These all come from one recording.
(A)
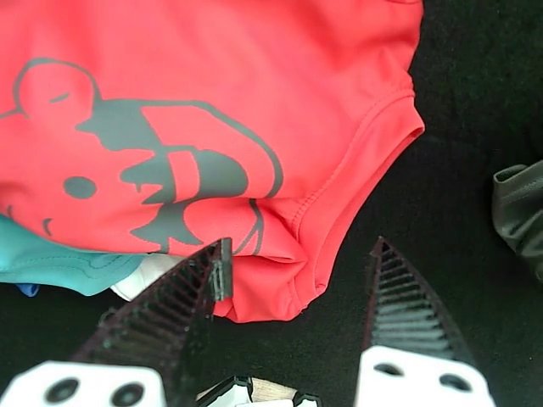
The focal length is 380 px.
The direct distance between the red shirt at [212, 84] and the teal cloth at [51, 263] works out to 14.5 cm.
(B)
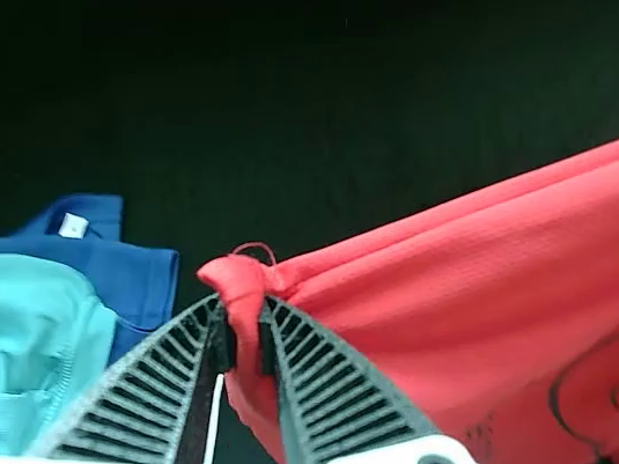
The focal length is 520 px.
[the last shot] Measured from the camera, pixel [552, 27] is 41.8 cm away.
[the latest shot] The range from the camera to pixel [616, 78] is 39.6 cm.
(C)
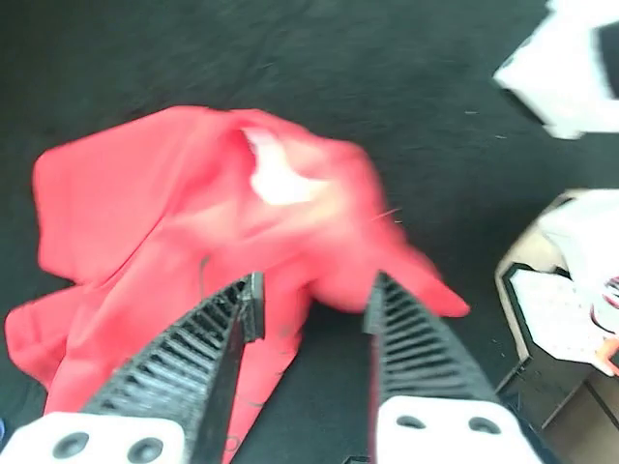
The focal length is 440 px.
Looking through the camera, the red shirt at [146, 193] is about 29.4 cm away.
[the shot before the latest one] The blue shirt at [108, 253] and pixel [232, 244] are 9.1 cm apart.
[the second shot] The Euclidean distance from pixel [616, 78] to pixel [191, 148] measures 32.2 cm.
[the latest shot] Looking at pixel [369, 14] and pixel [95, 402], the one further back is pixel [369, 14].
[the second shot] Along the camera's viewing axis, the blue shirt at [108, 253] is 37.9 cm out.
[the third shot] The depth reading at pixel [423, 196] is 29.2 cm.
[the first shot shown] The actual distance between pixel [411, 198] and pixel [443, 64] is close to 8.8 cm.
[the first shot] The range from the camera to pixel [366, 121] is 20.2 cm.
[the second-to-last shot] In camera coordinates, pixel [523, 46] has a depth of 41.4 cm.
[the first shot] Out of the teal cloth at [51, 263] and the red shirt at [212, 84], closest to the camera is the red shirt.
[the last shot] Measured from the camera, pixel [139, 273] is 28.4 cm away.
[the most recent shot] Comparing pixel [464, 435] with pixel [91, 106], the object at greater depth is pixel [91, 106].
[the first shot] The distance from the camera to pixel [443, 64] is 23.7 cm.
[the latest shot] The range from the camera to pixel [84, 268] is 30.3 cm.
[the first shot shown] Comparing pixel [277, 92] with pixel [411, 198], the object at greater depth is pixel [411, 198].
